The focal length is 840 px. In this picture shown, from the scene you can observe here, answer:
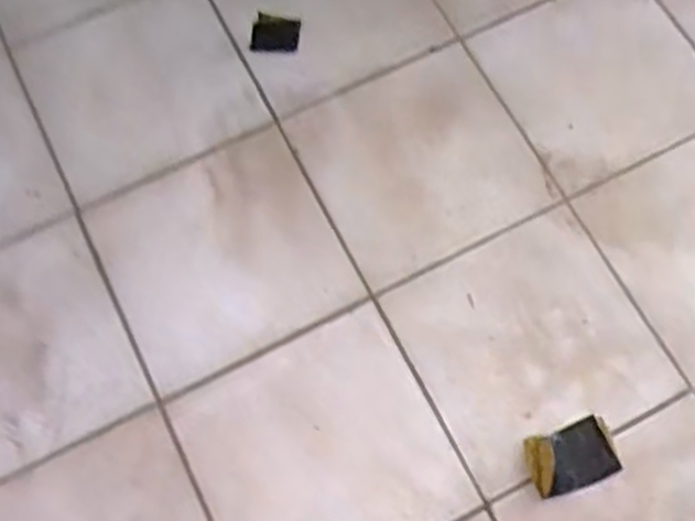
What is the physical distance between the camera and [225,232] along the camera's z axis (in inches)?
44.99

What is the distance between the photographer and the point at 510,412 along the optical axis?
1.02 metres

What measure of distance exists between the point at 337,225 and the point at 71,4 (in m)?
0.59

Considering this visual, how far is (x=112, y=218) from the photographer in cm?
116.9

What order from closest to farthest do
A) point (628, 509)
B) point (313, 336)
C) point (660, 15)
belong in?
point (628, 509) < point (313, 336) < point (660, 15)

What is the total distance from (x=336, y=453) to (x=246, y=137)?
1.529ft

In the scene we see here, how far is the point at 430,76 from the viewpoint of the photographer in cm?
121.2

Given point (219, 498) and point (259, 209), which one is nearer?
point (219, 498)

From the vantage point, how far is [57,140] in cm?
124.5

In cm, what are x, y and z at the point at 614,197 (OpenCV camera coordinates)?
(36.1, -8.5, 111.5)

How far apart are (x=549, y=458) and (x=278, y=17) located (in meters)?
0.76

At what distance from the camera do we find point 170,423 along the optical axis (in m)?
1.05

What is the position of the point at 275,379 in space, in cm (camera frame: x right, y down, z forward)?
(-8.9, 14.9, 105.5)

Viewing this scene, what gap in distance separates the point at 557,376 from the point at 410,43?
535 mm

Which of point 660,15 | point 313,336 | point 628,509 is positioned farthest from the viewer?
point 660,15

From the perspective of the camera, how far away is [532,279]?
3.563ft

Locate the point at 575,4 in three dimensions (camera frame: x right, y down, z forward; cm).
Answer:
(34.4, -38.6, 125.2)

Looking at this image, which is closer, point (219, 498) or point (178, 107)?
point (219, 498)

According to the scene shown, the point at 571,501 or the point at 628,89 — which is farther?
the point at 628,89

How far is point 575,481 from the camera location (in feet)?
3.23

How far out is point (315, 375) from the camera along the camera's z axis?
41.43 inches

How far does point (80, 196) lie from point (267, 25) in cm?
37.4

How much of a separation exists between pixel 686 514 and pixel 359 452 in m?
0.40
